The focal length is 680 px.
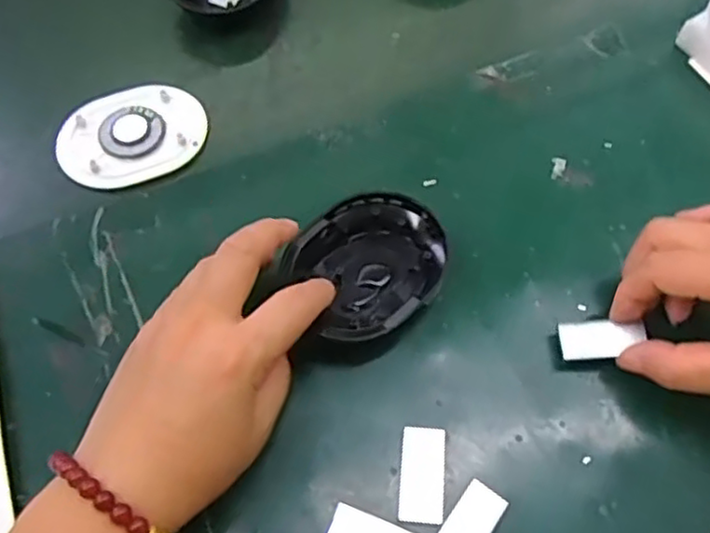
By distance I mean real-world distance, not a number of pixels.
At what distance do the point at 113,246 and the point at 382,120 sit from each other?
0.584ft

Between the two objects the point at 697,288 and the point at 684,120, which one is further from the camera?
the point at 684,120

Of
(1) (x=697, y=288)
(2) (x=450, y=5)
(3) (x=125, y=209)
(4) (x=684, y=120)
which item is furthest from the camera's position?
(2) (x=450, y=5)

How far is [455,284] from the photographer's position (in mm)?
369

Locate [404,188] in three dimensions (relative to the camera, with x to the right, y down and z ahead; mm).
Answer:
(29, -46, 400)

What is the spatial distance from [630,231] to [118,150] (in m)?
0.305

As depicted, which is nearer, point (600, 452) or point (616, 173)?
point (600, 452)

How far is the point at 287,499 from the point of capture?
31.3cm

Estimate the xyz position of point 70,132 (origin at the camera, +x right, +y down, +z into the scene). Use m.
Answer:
(-0.174, -0.082, 0.415)

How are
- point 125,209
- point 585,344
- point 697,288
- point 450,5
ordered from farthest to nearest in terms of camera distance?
1. point 450,5
2. point 125,209
3. point 585,344
4. point 697,288

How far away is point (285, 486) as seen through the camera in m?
0.316

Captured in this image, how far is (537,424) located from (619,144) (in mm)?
190

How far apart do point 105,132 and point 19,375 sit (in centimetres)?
15.5

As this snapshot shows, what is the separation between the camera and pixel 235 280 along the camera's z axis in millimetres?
296

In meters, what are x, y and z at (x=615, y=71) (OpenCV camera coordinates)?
(0.170, -0.127, 0.443)

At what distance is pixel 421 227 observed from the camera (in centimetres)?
37.1

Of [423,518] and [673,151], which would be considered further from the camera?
[673,151]

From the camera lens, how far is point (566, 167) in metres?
0.407

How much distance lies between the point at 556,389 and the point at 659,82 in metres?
0.228

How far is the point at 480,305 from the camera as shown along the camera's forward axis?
36.5cm

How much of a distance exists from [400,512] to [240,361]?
104 mm

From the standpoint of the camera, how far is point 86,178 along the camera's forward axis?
404 millimetres

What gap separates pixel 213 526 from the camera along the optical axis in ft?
1.017
